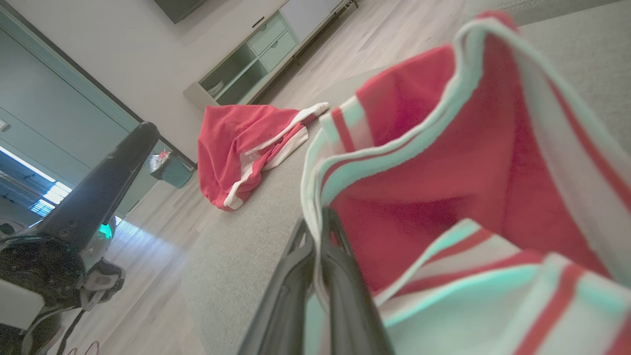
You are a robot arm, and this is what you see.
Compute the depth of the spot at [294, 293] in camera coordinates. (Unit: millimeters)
About 70 mm.
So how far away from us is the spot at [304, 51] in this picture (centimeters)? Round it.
Around 263 cm.
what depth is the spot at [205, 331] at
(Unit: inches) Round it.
Maybe 11 in.
